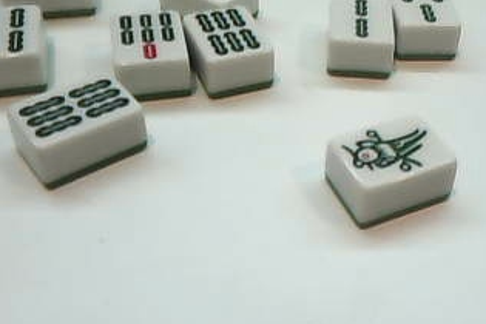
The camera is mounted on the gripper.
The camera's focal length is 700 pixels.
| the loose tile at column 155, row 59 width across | 3.2 cm |
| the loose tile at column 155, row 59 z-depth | 31.1 cm |
